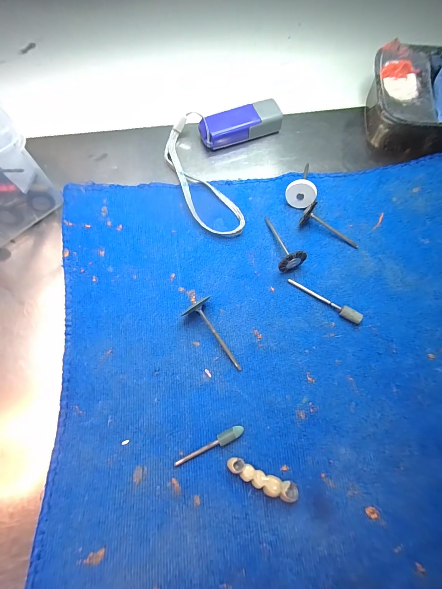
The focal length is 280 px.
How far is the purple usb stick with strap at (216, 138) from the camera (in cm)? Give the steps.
Opposite edges: (224, 111), (224, 237)
True span ≈ 9.1 cm
Apparent span = 237 - 111 = 126 px
Depth = focal length × true span / apparent span = 280 × 9.1 / 126 = 20.2 cm
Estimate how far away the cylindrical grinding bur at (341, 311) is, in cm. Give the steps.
Opposite edges: (287, 281), (362, 319)
True span ≈ 5.2 cm
Apparent span = √((362 - 287)² + (319 - 281)²) = 84 px
Depth = focal length × true span / apparent span = 280 × 5.2 / 84 = 17.3 cm
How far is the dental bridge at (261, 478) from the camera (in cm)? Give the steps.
Opposite edges: (226, 464), (298, 497)
True span ≈ 4.1 cm
Apparent span = √((298 - 226)² + (497 - 464)²) = 79 px
Depth = focal length × true span / apparent span = 280 × 4.1 / 79 = 14.5 cm
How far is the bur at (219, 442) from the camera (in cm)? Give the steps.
Opposite edges: (174, 466), (244, 428)
True span ≈ 4.3 cm
Apparent span = √((244 - 174)² + (466 - 428)²) = 80 px
Depth = focal length × true span / apparent span = 280 × 4.3 / 80 = 15.1 cm
